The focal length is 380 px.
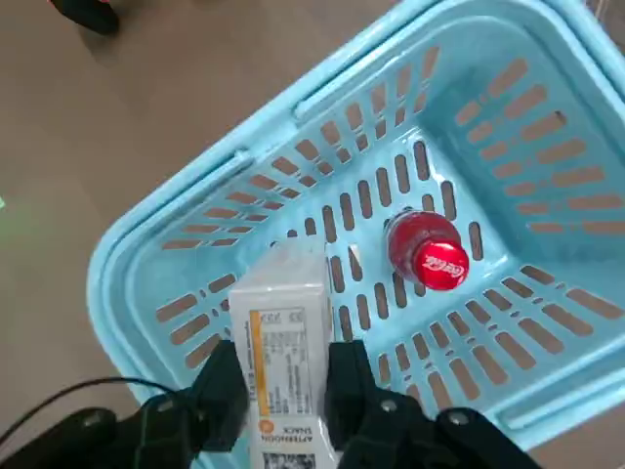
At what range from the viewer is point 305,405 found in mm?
127

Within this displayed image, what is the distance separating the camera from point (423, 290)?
14.89 inches

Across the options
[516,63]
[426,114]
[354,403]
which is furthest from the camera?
[426,114]

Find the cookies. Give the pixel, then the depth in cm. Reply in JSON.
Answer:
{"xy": [281, 332], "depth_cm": 12.4}

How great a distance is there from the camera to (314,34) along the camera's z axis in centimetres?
37.4

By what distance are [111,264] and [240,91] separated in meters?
0.238

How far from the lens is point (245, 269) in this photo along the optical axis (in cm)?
40.0

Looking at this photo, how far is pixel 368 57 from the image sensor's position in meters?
0.197

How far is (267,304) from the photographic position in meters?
0.123

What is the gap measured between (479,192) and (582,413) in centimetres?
21.3

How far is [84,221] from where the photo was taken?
16.90 inches

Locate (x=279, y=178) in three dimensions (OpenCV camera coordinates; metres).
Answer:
(-0.026, -0.044, 0.279)

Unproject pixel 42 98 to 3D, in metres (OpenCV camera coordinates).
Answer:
(-0.309, -0.159, 0.424)

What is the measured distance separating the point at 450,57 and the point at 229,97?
0.768 feet

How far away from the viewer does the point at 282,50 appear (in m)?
0.380

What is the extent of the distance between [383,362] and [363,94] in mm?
246

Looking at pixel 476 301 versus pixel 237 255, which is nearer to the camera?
pixel 476 301

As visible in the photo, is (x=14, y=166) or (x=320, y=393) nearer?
(x=320, y=393)
